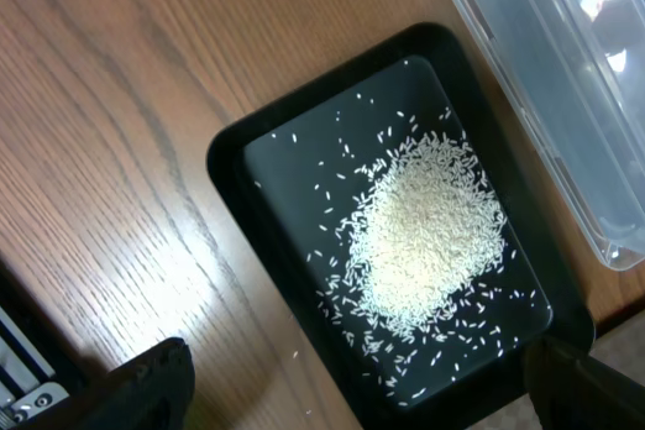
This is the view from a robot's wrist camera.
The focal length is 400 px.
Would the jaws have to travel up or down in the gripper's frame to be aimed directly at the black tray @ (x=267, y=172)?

down

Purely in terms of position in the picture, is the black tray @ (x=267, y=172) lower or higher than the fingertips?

higher

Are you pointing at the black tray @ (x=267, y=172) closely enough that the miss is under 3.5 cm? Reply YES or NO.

NO

